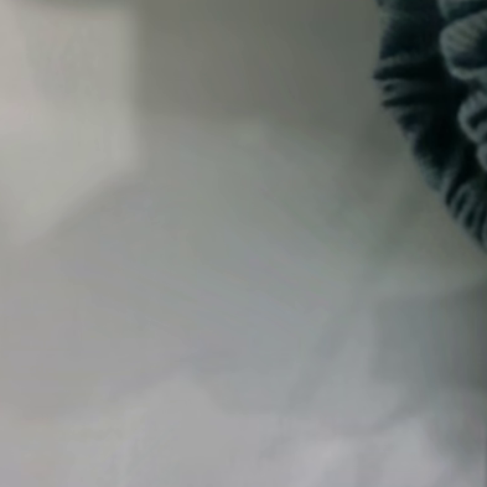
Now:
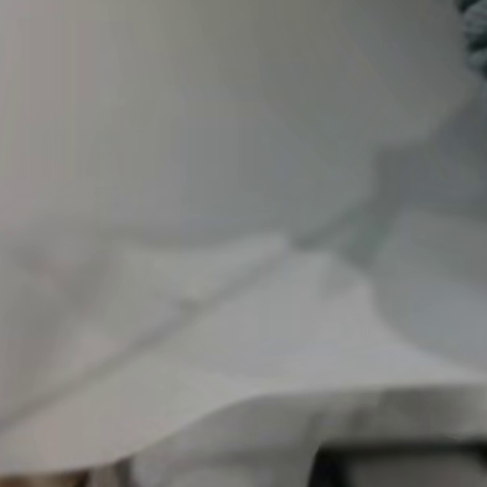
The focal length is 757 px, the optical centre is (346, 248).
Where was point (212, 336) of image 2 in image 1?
out of view
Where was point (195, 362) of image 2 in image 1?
out of view
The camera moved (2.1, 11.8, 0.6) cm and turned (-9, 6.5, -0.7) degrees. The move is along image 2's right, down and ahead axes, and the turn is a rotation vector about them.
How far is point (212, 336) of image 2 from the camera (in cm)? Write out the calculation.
In image 1: out of view, so can't triangulate
Depth by eye ≈ 23.1 cm
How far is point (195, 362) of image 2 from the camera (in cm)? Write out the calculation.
In image 1: out of view, so can't triangulate
Depth by eye ≈ 23.3 cm
